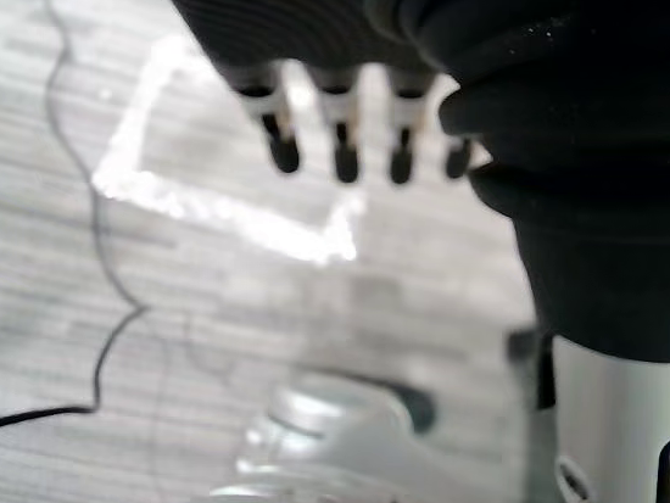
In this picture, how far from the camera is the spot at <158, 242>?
22.2 inches
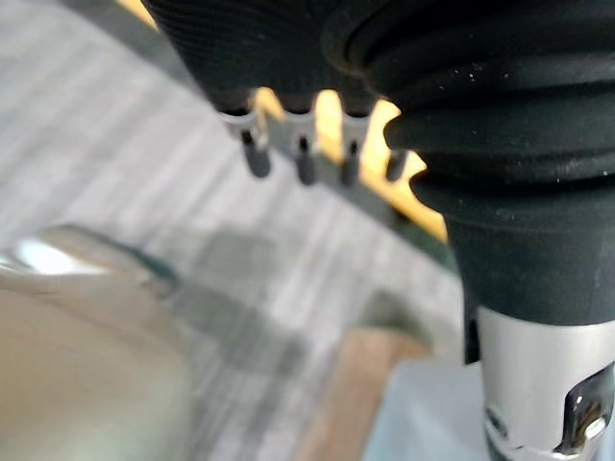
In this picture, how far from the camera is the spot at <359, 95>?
3.9 inches
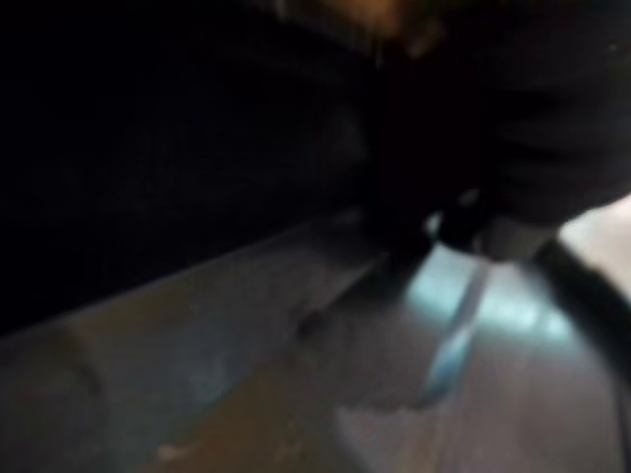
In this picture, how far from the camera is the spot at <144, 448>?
2.5 inches
